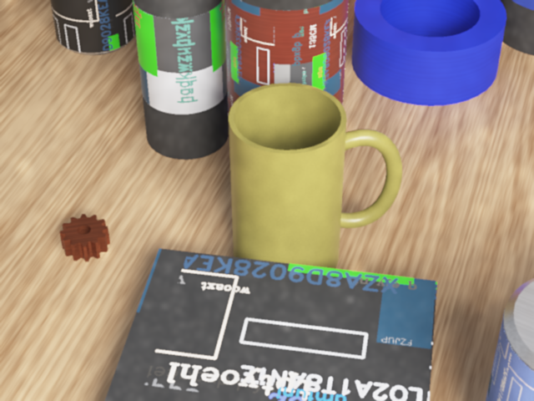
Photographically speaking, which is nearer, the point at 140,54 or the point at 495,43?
the point at 140,54

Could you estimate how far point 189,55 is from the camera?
27.17 inches

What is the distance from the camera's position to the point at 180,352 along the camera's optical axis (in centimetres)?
57.8

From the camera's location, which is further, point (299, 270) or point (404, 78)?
point (404, 78)

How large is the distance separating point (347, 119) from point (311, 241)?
0.181m

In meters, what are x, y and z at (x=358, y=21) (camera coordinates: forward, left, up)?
(0.795, -0.069, 0.135)

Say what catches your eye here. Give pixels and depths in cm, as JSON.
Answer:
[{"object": "gear", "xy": [85, 237], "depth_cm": 66.7}]

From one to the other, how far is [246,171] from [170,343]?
10.5 cm

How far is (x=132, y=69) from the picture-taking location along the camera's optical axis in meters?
0.832

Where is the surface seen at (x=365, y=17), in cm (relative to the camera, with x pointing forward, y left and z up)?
(79.7, -7.4, 13.7)

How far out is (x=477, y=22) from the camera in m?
0.791

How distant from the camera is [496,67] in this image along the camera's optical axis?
811 mm

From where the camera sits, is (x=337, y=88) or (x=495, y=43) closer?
(x=337, y=88)

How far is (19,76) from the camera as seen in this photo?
2.708 feet

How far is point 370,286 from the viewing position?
61.5cm

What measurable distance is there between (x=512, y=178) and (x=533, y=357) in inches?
11.02

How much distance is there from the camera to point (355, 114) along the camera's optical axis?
786 millimetres

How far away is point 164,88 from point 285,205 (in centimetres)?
15.4
